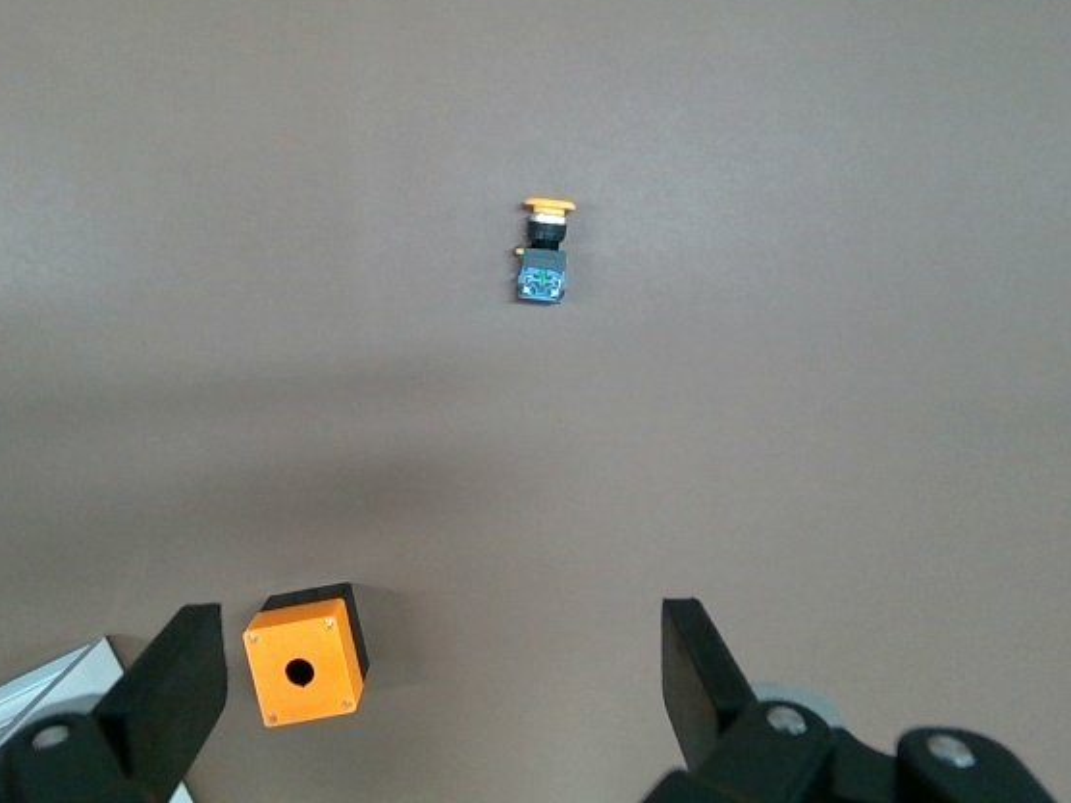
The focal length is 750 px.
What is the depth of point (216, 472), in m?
0.604
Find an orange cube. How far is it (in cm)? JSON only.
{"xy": [301, 655], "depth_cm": 55.3}
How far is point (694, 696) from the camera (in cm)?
12.4
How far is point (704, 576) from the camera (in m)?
0.612
